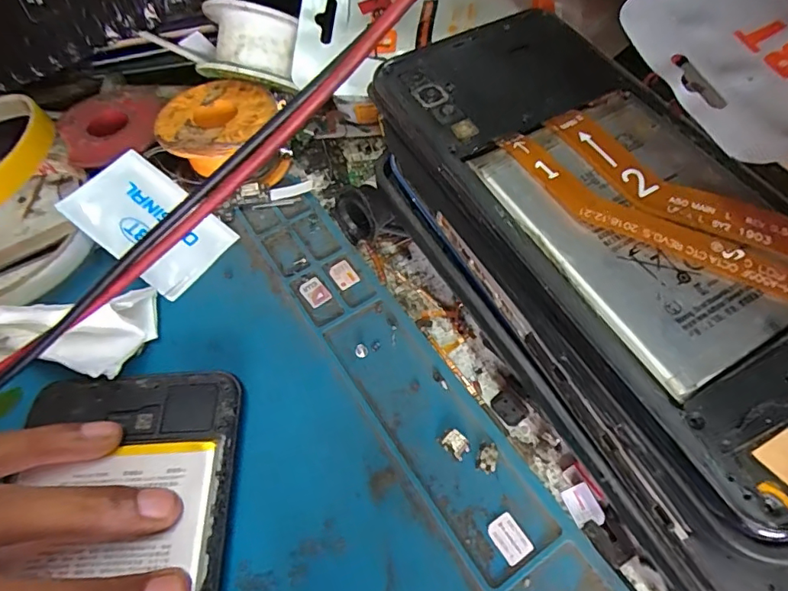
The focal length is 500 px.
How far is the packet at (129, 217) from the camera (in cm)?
21.1
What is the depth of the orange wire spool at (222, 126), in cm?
23.3
